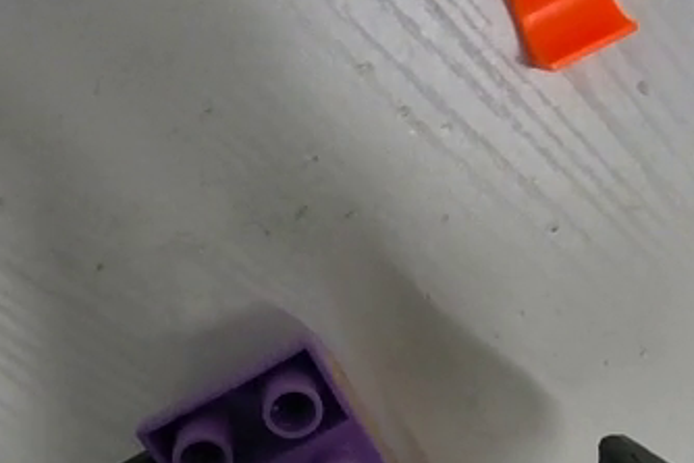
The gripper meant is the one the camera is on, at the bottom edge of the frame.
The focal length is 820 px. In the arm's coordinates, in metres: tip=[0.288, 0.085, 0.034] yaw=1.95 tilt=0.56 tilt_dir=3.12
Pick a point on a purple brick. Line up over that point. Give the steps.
Purple brick: pixel (271, 455)
Spot straight below the gripper: (391, 458)
Offset right in the picture ≈ -0.021 m
Offset up in the picture ≈ 0.009 m
Picture right, in the arm's axes = (cos(yaw), sin(yaw)) = (cos(1.95), sin(1.95)) = (-0.370, 0.929)
Picture up, in the arm's axes = (-sin(yaw), cos(yaw)) = (-0.929, -0.370)
Move = offset right × picture right + offset up × picture up = -0.021 × (-0.370, 0.929) + 0.009 × (-0.929, -0.370) = (-0.001, -0.023) m
Goal = tip + move = (0.288, 0.085) + (-0.001, -0.023) = (0.287, 0.062) m
Distance to move = √((-0.001)² + (-0.023)²) = 0.023 m
Lined up already (within 0.02 m)? 0.023 ≥ 0.02, so no
